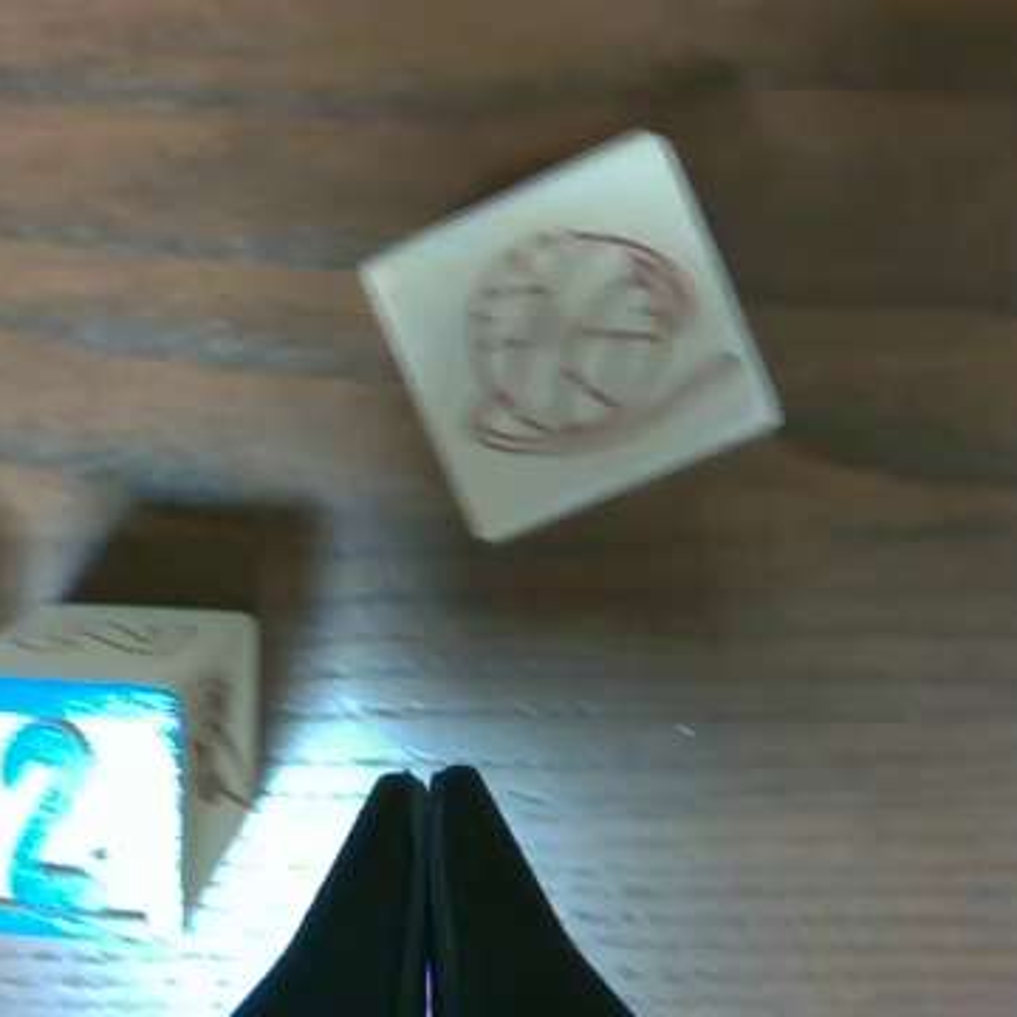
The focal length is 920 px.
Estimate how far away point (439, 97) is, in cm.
11.2
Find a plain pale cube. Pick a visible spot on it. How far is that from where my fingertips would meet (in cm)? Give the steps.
Where the fingertips would meet: pixel (413, 841), depth ≈ 9.5 cm
Plain pale cube: pixel (557, 309), depth ≈ 8.5 cm
Forward = object depth - fingertip depth = 8.5 - 9.5 = -1.0 cm
Right of the fingertips ≈ 1.3 cm
Down from the fingertips ≈ -5.3 cm
Total distance = √(forward² + right² + down²) = √((-1.0)² + 1.3² + (-5.3)²) = 5.5 cm
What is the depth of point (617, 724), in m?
0.122
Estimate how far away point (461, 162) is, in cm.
11.3
